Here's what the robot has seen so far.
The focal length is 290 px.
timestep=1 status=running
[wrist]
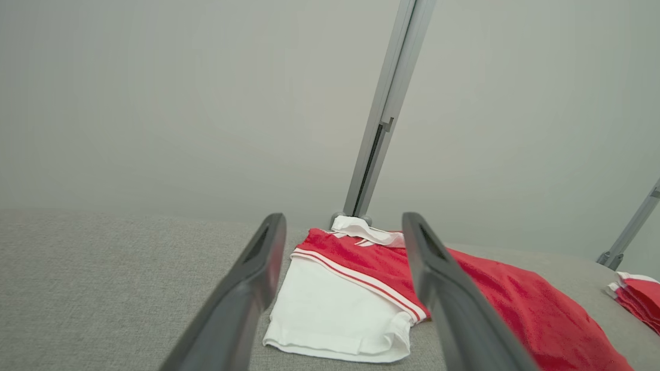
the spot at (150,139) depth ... 63.2 cm
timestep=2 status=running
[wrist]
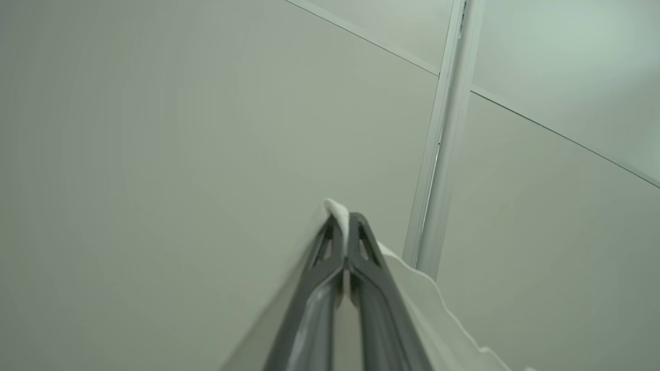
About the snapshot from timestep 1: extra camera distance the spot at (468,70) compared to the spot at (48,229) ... 34.5 cm
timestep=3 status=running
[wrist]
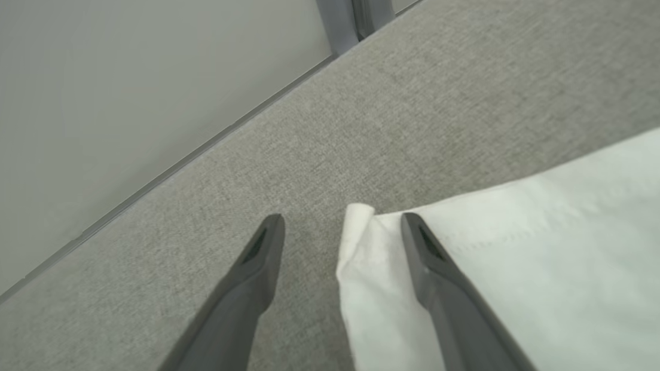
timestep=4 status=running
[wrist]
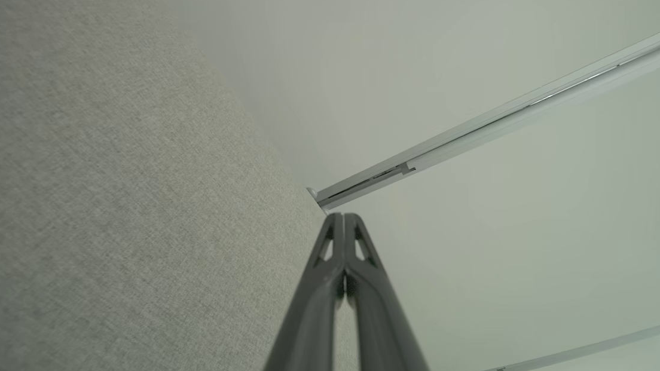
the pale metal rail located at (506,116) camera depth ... 66.5 cm
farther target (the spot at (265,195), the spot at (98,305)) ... The spot at (265,195)
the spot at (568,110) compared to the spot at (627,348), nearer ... The spot at (568,110)
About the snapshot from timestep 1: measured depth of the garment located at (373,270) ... 32.3 cm
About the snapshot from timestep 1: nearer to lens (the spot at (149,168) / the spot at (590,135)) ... The spot at (149,168)
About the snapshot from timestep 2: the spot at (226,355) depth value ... 39.0 cm
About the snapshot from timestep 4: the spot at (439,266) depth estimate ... 88.9 cm
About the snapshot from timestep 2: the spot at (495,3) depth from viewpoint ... 61.3 cm
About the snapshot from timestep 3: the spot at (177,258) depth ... 11.7 cm
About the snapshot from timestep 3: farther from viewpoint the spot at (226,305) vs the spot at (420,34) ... The spot at (420,34)
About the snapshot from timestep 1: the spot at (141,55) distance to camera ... 56.6 cm
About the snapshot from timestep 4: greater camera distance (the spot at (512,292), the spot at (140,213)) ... The spot at (512,292)
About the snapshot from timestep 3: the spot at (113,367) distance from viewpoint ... 10.5 cm
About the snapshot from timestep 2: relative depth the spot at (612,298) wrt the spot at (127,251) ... 24.1 cm
